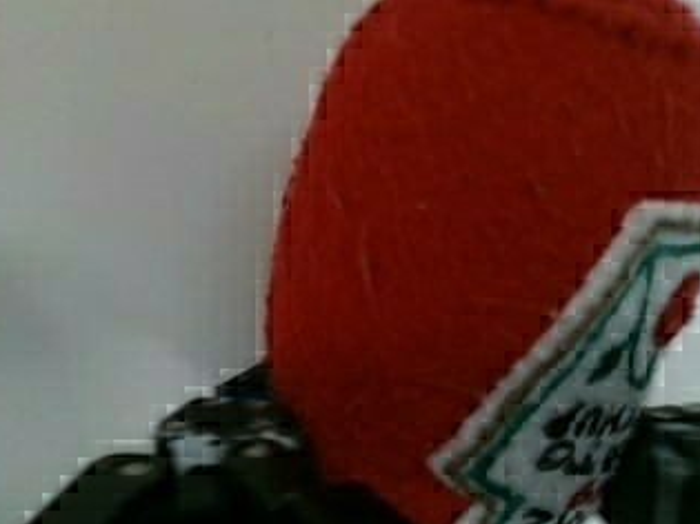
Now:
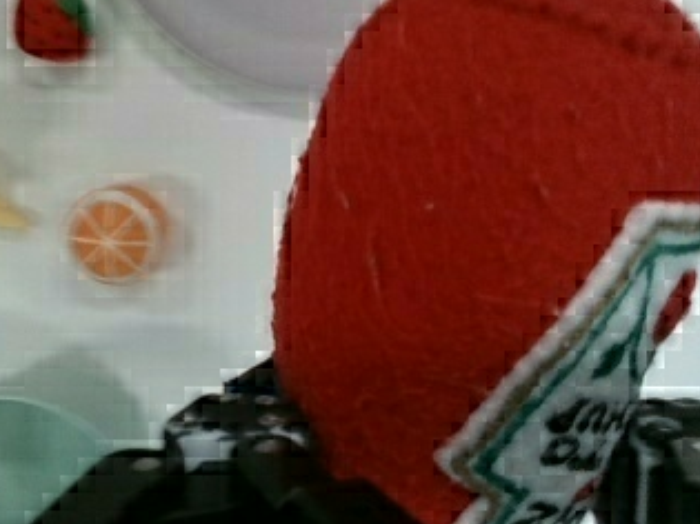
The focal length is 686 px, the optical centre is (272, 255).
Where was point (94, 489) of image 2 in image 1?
on the gripper
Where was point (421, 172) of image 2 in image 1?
moved
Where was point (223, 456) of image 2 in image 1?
moved
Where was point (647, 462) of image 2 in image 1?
on the gripper
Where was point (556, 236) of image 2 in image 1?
moved
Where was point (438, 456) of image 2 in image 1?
moved
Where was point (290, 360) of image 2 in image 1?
on the gripper
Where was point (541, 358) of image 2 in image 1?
moved
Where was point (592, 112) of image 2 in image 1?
moved
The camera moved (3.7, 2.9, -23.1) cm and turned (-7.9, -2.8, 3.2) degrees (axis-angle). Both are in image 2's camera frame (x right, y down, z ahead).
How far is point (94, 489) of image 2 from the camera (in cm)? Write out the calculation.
In image 1: it moves with the camera, so can't triangulate
Depth ≈ 9.8 cm
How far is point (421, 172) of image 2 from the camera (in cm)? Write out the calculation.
In image 1: it moved, so can't triangulate
Depth ≈ 9.5 cm
